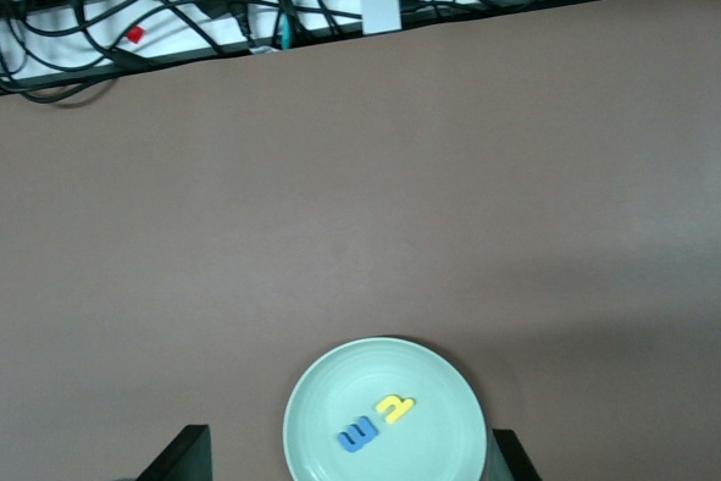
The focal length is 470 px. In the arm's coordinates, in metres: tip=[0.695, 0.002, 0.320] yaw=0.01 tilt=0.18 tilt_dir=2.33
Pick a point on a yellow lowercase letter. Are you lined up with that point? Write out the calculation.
Yellow lowercase letter: pixel (400, 409)
Where the gripper would land: (409, 349)
Gap right in the picture ~ -0.010 m
Gap up in the picture ~ -0.062 m
Picture right, in the arm's axes = (cos(yaw), sin(yaw)) = (cos(0.01), sin(0.01)) = (1.000, 0.010)
Picture up, in the arm's axes = (-sin(yaw), cos(yaw)) = (-0.010, 1.000)
Move = gap right * picture right + gap up * picture up = -0.010 * (1.000, 0.010) + (-0.062) * (-0.010, 1.000) = (-0.009, -0.062) m
Target = tip + move = (0.695, 0.002) + (-0.009, -0.062) = (0.686, -0.060) m
Length of the move = sqrt((-0.009)**2 + (-0.062)**2) = 0.063 m
Lined up (within 0.02 m)? 0.063 >= 0.02, so no
